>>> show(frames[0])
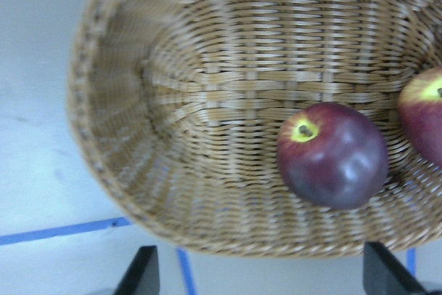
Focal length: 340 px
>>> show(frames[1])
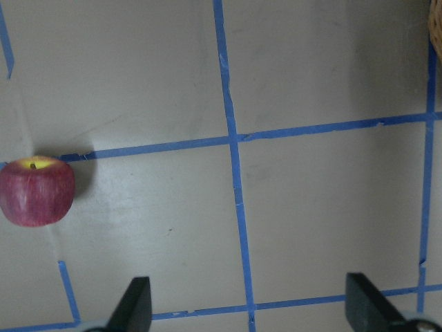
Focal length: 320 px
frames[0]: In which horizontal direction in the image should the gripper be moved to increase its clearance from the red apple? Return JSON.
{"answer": "left"}
